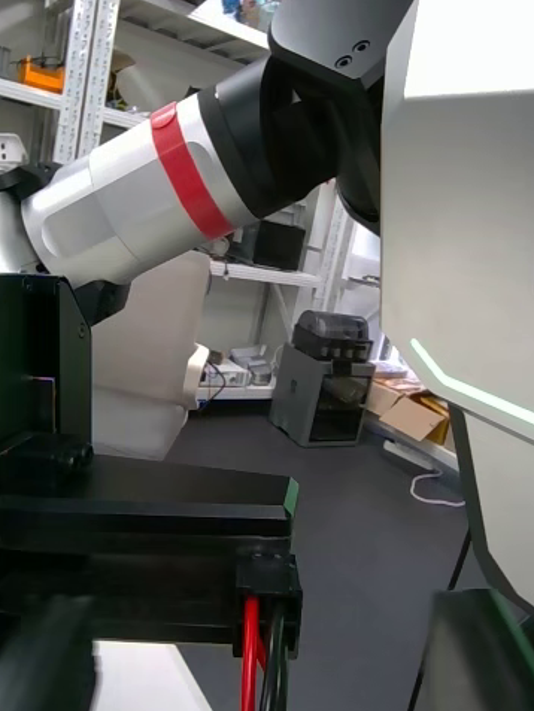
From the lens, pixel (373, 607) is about 84 inches away.
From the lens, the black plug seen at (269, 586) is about 4 inches away.
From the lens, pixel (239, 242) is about 139 inches away.
